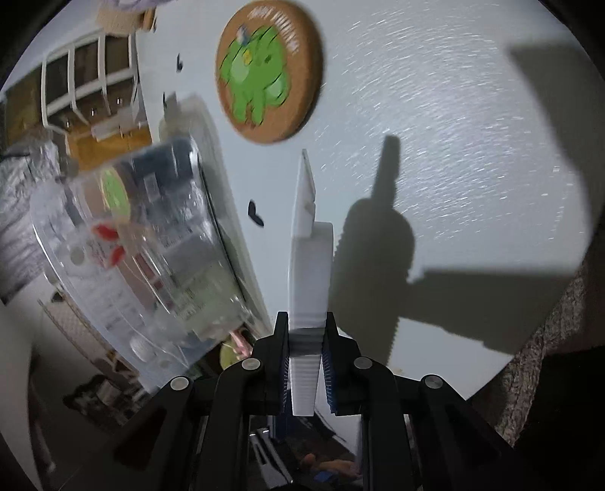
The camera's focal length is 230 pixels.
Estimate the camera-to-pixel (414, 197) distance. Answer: 67 mm
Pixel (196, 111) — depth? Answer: 149 mm
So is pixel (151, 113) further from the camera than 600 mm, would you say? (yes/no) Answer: No
